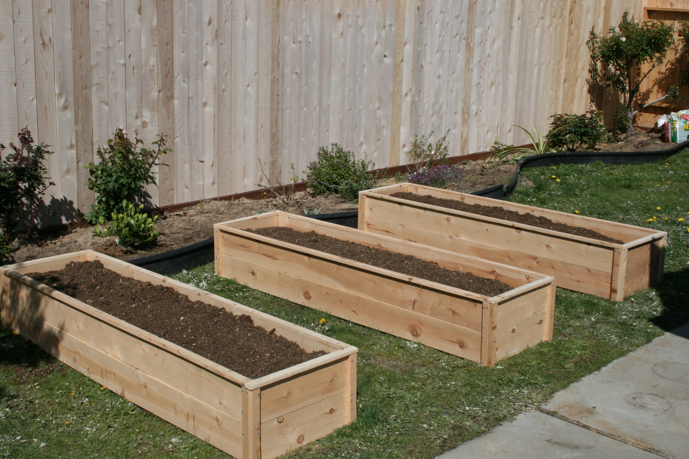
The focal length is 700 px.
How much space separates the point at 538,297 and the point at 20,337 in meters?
3.65

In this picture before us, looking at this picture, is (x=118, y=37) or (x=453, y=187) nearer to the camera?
(x=118, y=37)

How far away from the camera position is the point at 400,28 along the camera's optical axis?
9223 mm

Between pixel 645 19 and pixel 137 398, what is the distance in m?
12.5

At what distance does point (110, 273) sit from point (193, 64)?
2.81 m

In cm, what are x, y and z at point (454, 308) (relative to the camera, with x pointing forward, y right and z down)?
(484, 75, 54)

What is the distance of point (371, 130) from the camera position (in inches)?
362

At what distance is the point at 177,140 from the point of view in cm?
727

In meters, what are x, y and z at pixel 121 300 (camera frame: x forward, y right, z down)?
(4.90, -1.56, 0.50)

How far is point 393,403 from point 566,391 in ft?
3.65

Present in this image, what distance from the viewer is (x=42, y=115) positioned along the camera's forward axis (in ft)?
20.5

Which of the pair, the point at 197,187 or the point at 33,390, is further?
the point at 197,187

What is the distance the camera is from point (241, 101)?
775 cm

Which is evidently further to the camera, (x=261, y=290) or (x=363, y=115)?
(x=363, y=115)

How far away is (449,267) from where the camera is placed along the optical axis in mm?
5867

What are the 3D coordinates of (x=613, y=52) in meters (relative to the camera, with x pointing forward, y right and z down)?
(12.11, 4.59, -3.03)

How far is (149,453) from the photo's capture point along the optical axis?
3.59 metres

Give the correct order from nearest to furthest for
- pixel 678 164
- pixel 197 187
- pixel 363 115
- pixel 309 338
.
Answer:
pixel 309 338 < pixel 197 187 < pixel 363 115 < pixel 678 164

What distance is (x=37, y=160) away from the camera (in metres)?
6.00

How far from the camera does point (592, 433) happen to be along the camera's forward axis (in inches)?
155

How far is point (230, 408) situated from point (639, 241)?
408 centimetres

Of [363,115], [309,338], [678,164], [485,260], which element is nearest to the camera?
[309,338]

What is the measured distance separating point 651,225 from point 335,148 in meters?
3.73
